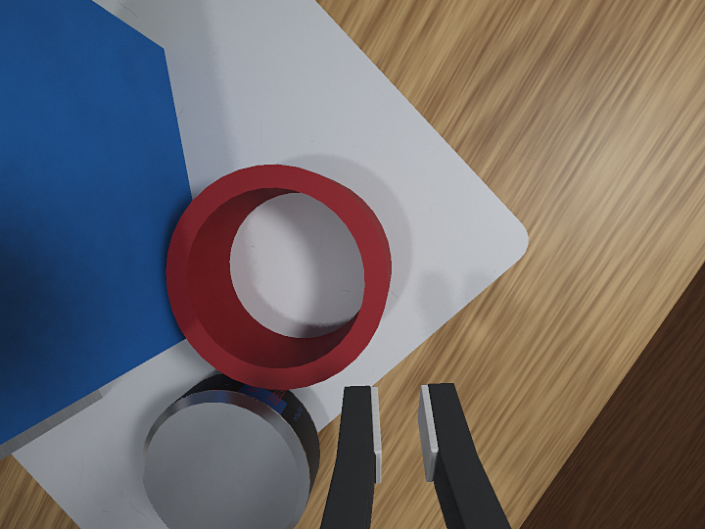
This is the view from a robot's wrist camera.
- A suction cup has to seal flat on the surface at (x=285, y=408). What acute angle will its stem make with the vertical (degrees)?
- 90 deg
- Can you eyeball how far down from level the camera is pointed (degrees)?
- 81 deg
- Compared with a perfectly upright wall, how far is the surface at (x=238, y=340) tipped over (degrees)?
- 0 deg
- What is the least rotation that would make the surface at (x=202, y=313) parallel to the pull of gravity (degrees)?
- 1 deg
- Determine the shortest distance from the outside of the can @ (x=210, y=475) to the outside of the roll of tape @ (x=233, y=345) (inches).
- 0.5 inches
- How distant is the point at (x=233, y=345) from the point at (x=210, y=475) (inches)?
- 2.7 inches
